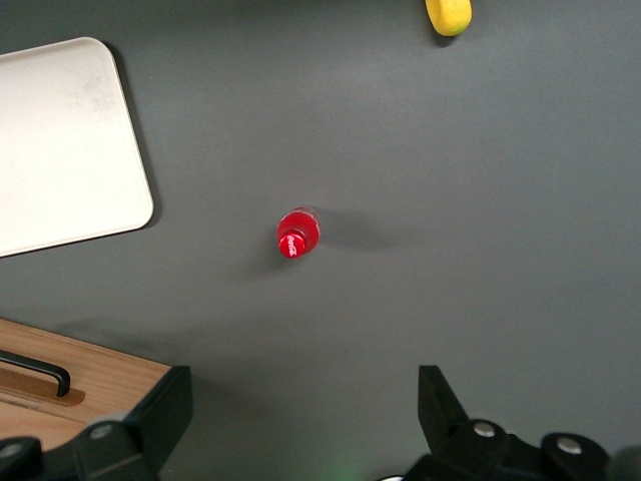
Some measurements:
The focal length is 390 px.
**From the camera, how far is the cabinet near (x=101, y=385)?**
527 mm

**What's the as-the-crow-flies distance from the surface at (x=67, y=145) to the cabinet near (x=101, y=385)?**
347 mm

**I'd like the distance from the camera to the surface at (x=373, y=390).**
626 mm

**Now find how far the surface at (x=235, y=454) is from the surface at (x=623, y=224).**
719 mm

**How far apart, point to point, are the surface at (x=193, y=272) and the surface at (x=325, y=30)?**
401 mm

